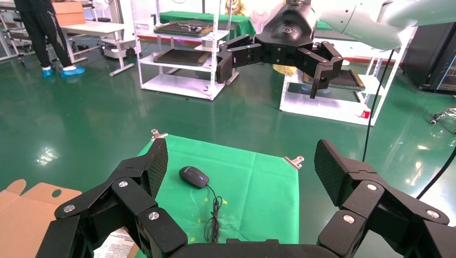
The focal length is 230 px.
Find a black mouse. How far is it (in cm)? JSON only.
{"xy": [194, 176], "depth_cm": 74.6}
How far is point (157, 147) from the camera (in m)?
0.14
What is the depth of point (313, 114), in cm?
232.1
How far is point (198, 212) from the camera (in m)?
0.67
